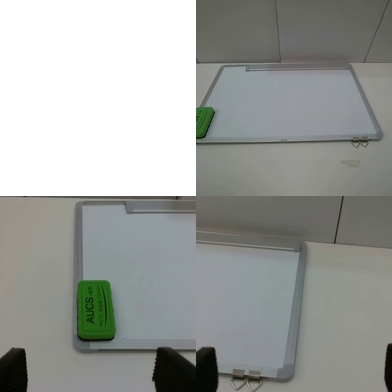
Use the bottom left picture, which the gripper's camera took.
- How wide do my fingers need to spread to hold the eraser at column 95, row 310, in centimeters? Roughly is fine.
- 6 cm
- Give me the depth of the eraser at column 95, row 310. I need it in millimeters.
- 414 mm
